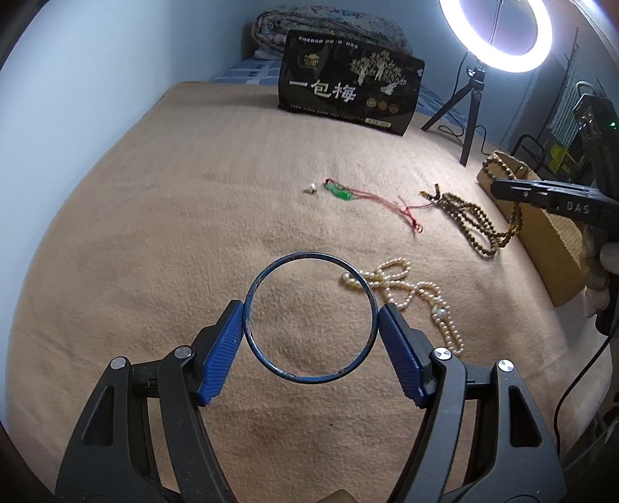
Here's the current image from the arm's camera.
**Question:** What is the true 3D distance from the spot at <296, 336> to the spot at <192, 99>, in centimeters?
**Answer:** It's about 45.7 centimeters.

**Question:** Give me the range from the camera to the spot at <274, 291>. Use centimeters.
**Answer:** The camera is 15.8 centimeters from the spot at <274, 291>.

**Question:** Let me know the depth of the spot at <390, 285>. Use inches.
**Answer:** 6.8 inches.

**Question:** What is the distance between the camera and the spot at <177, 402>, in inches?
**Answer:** I'd estimate 1.9 inches.

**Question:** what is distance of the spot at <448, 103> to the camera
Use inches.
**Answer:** Close to 14.4 inches.

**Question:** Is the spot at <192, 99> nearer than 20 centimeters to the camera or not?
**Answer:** no

